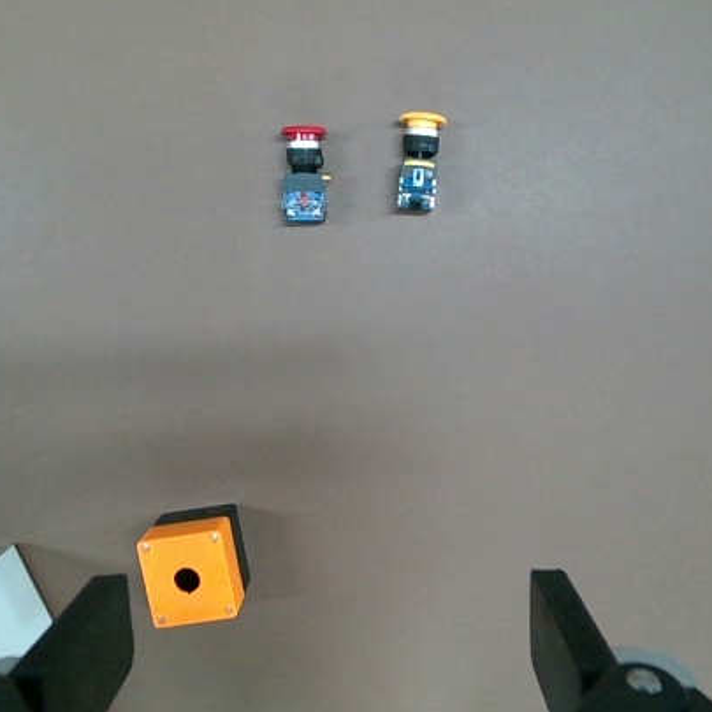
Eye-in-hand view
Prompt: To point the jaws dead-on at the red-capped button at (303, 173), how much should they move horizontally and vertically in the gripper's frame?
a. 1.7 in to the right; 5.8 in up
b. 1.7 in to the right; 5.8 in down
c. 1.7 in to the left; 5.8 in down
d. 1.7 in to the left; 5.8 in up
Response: d. 1.7 in to the left; 5.8 in up

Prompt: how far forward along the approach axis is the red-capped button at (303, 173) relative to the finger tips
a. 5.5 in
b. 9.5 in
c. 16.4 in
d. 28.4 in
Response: c. 16.4 in

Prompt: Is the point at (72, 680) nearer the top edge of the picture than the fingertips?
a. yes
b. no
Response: b. no

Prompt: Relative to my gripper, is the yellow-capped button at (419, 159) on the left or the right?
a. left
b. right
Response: b. right

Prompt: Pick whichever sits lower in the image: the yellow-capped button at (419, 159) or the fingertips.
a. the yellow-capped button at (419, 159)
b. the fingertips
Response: b. the fingertips

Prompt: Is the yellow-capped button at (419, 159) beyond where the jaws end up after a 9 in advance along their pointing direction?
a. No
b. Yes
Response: b. Yes

